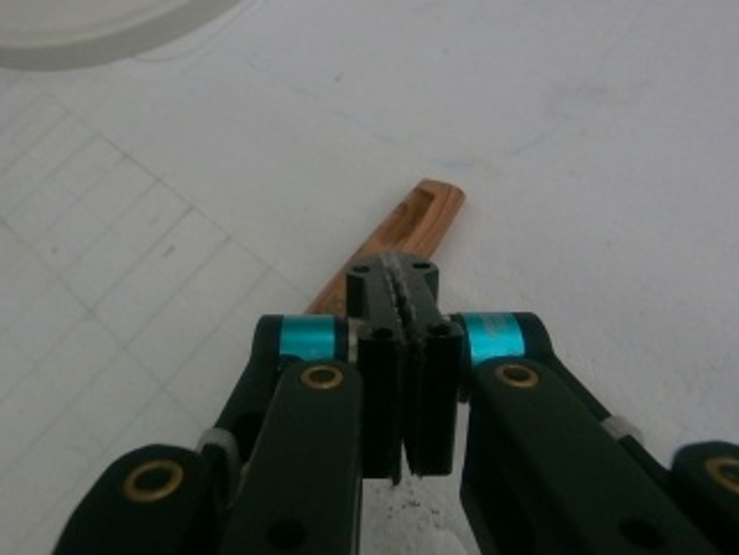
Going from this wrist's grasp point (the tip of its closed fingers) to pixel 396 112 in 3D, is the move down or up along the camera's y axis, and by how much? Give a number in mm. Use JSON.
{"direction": "up", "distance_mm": 64}

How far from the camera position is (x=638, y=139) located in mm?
161

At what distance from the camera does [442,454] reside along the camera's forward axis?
80 mm

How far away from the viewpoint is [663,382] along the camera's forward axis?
131mm

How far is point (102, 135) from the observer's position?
18.7 centimetres

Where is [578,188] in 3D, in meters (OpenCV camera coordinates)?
(0.063, -0.027, 0.156)

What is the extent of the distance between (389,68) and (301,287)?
0.295ft

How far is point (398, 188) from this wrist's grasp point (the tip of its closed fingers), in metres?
0.06

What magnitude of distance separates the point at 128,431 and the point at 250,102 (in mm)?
121

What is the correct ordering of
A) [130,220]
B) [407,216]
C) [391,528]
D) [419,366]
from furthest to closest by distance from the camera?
[130,220], [407,216], [391,528], [419,366]

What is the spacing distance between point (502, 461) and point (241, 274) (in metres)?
0.11

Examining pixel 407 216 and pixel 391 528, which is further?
pixel 407 216

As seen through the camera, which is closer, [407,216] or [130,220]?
[407,216]

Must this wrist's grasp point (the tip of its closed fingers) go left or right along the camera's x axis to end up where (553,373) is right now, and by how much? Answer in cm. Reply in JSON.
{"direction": "right", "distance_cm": 2.5}

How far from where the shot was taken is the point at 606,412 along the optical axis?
0.07 meters

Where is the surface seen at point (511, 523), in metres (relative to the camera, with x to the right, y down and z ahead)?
(0.018, 0.031, 0.064)

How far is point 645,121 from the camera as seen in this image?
6.41 inches

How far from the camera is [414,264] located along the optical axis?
0.322 ft

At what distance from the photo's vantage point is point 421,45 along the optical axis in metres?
0.19

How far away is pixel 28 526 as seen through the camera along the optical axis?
0.13 metres

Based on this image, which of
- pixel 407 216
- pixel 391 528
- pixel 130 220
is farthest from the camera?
pixel 130 220

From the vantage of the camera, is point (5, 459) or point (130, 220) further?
point (130, 220)

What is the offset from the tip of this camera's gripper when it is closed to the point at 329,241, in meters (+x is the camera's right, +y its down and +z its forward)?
(-0.014, -0.018, 0.045)

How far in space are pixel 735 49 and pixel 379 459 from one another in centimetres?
18.0

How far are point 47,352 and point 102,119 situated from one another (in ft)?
0.31

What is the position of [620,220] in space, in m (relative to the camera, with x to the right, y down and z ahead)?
(0.072, -0.016, 0.150)
